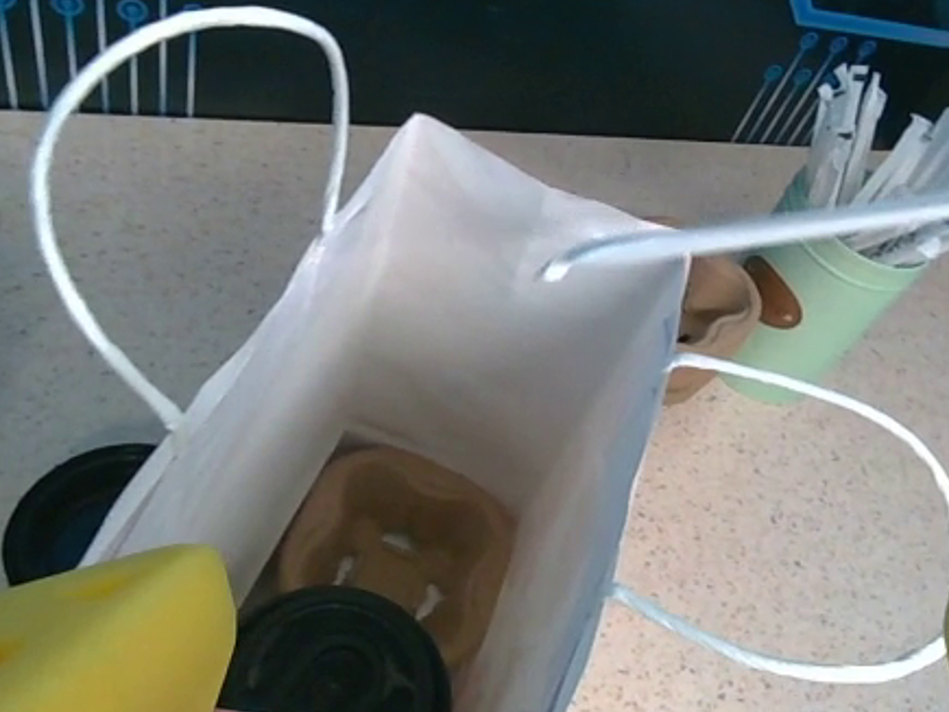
Would a student be correct in claiming the camera is closer to the takeout coffee near [332, 693] than to the brown cup carrier near [402, 538]?
yes
If the robot must leave behind whichever item appears nearer the top of the photo, which of the loose black lid near [70, 505] or the takeout coffee near [332, 693] does it take?
the takeout coffee
